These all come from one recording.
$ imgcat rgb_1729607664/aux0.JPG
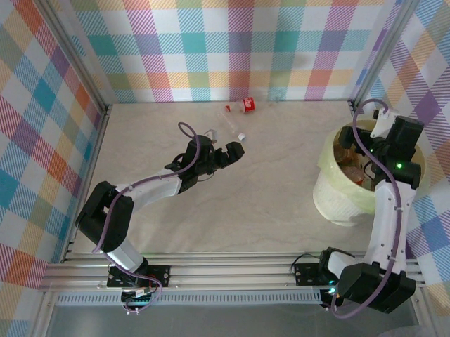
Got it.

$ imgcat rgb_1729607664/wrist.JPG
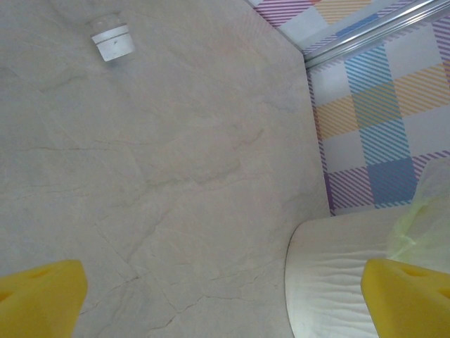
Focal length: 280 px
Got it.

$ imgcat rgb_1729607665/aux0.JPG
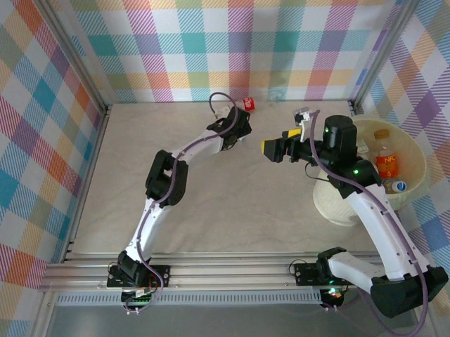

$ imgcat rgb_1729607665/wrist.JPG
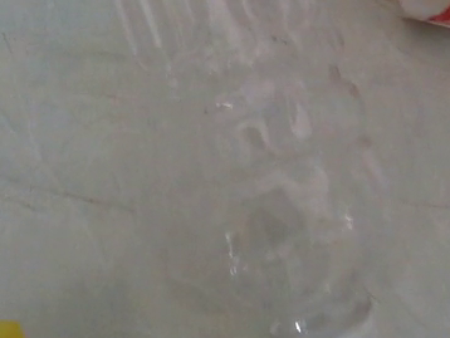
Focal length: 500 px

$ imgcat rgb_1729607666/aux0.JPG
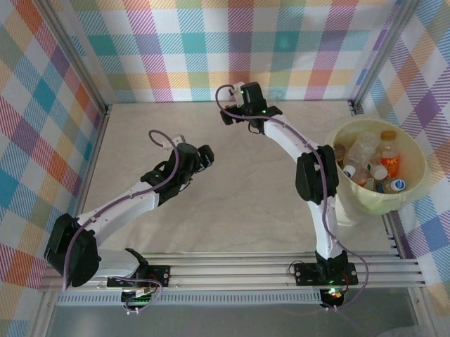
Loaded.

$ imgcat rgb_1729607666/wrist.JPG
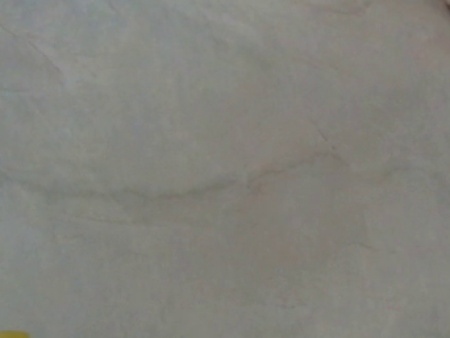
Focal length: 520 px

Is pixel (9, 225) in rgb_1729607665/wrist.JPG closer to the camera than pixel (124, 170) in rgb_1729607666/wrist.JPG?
yes
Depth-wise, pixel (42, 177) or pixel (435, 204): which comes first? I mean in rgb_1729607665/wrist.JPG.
pixel (42, 177)
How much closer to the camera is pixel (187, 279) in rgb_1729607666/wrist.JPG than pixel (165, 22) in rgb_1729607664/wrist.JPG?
50 mm
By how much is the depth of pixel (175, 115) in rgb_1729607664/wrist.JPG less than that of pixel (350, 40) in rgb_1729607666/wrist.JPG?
74 mm
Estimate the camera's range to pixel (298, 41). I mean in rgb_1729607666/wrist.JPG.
roughly 358 mm
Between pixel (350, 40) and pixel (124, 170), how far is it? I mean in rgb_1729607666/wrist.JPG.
roughly 200 mm
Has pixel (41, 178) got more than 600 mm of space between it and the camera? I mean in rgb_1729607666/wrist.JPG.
no
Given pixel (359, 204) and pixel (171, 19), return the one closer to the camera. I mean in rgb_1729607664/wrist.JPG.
pixel (171, 19)
